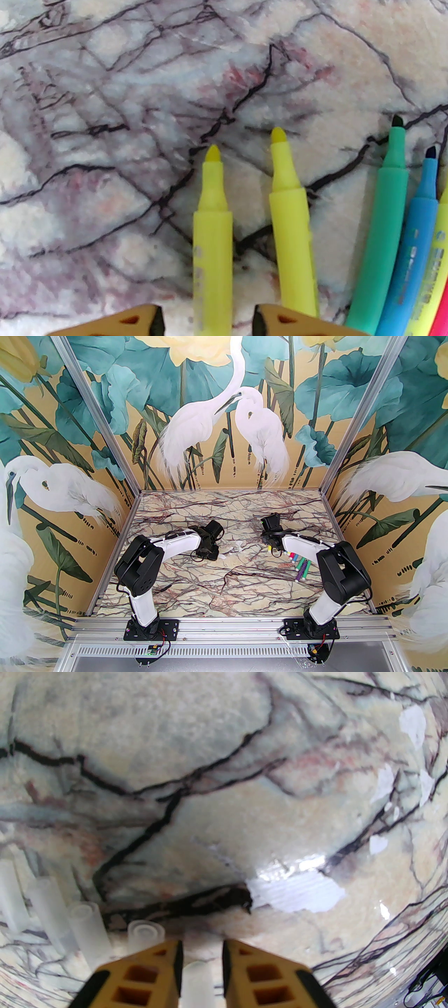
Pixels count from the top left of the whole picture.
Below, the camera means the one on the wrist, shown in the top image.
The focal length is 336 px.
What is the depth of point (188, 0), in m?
0.16
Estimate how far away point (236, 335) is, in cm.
12.2
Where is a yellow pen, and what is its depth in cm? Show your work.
Location: (212, 228)
Edges: (193, 262), (233, 262)
Span in the image = 233 − 193 = 40 px
Real span ≈ 1.5 cm
Depth = focal length × real span / span in the image = 336 × 1.5 / 40 = 12.6 cm
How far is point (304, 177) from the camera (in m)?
0.14
